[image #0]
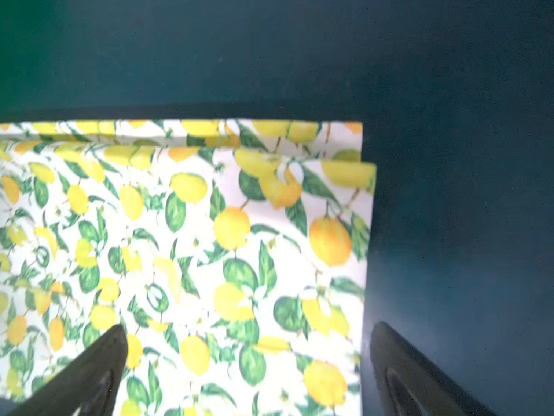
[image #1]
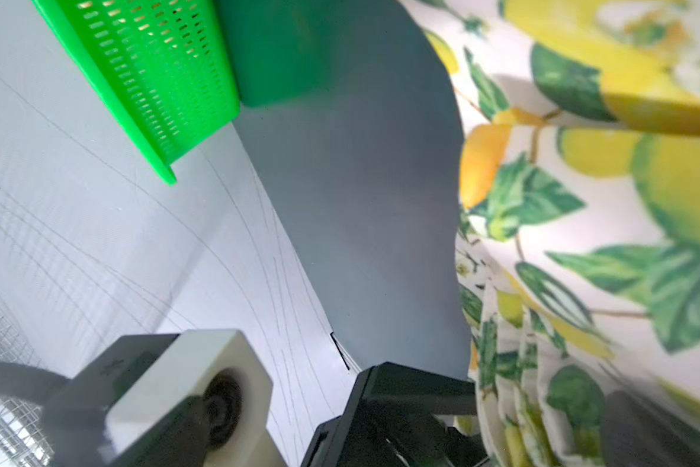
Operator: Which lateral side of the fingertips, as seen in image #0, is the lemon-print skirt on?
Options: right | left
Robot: left
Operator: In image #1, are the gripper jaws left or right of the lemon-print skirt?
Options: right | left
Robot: left
